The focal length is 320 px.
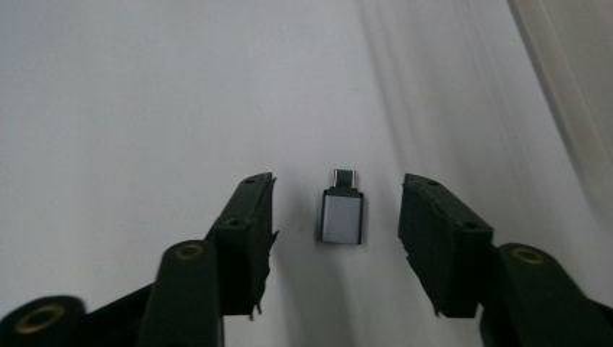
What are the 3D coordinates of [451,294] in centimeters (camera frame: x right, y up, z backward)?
(3.2, -2.7, -6.9)

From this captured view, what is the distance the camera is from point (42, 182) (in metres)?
0.126

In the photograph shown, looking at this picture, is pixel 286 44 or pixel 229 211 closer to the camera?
pixel 229 211

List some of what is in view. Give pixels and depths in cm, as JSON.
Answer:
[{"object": "small silver adapter", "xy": [341, 214], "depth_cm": 11.2}]

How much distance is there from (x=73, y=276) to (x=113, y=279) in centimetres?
1.6

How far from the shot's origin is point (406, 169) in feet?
0.392

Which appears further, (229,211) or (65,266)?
(65,266)

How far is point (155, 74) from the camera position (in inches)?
5.26

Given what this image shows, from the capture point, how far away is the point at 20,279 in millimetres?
118

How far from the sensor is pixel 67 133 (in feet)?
0.426

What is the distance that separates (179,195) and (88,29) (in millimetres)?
90

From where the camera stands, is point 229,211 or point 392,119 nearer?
point 229,211

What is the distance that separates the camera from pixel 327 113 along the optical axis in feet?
0.414

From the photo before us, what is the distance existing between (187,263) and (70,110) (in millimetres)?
114

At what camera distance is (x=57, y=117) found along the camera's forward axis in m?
0.132

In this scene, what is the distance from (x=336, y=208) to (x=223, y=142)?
0.052 m

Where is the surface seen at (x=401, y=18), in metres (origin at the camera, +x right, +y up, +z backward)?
(0.041, 0.066, -0.134)

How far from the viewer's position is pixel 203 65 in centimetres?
13.3
